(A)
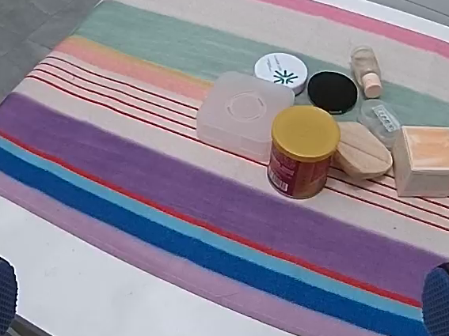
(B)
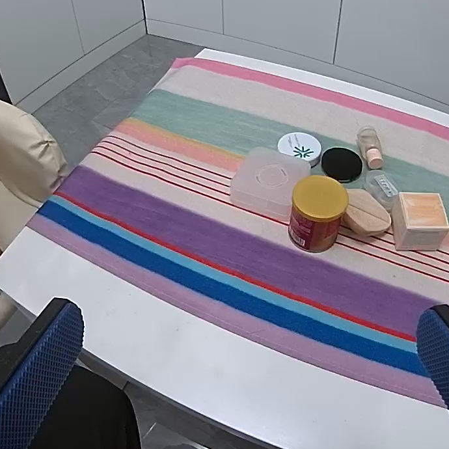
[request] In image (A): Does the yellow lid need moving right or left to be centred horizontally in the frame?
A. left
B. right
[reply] A. left
